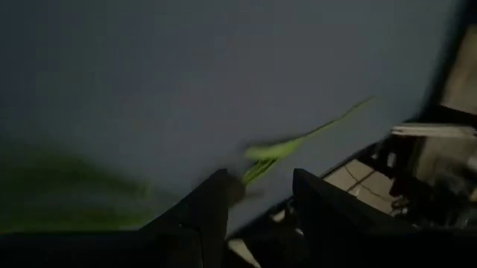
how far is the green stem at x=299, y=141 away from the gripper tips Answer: Around 230 millimetres to the green stem at x=299, y=141.
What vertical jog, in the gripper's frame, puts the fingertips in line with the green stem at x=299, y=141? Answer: Move the gripper 64 millimetres down.
